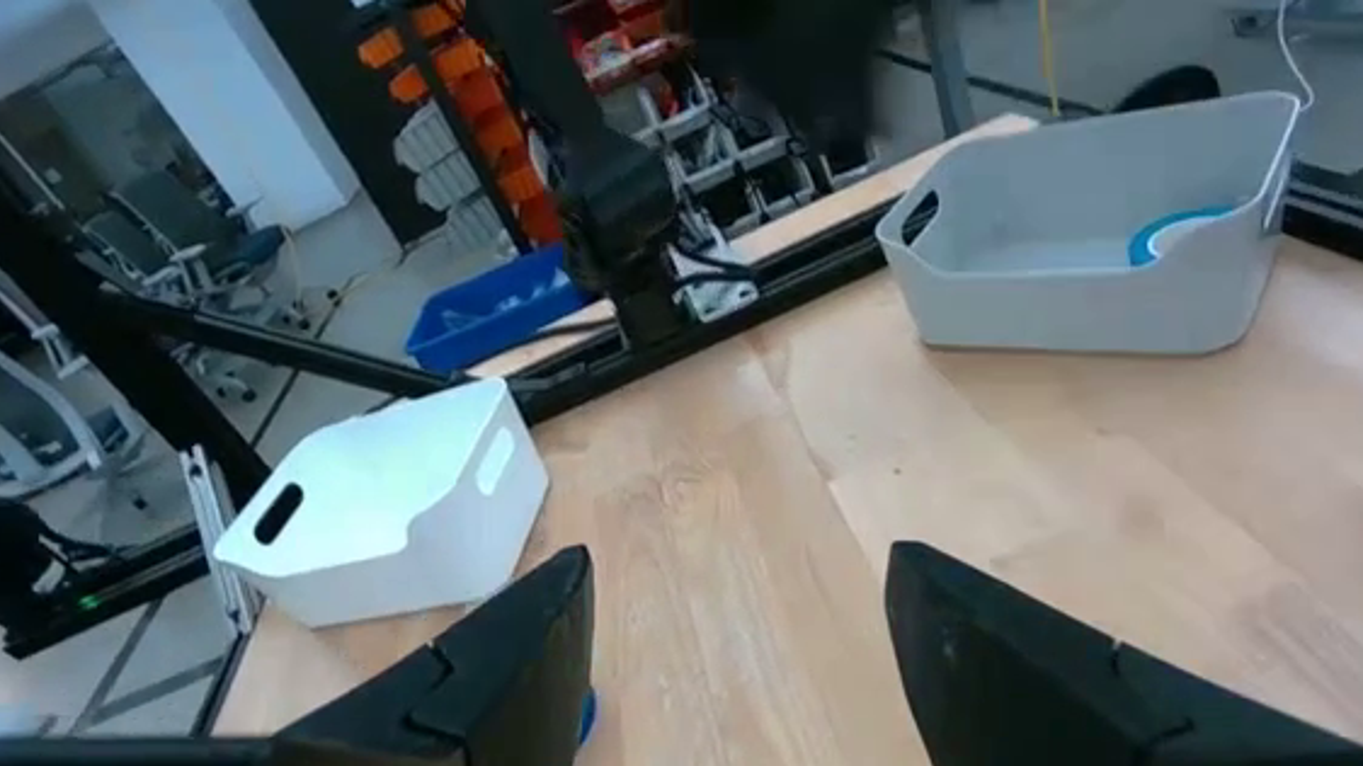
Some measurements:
Question: Is the white bin near [381, 510] under 33 centimetres wide? Answer in JSON.
Answer: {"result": true}

Question: To reach the white bin near [381, 510], which way would the pale bin near [1097, 243] need to slide across the image, right or left? Answer in JSON.
Answer: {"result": "left"}

Question: If the robot picked up the white bin near [381, 510], which way would it have to carry it in the image to reach the pale bin near [1097, 243], down or up? Answer in JSON.
Answer: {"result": "up"}

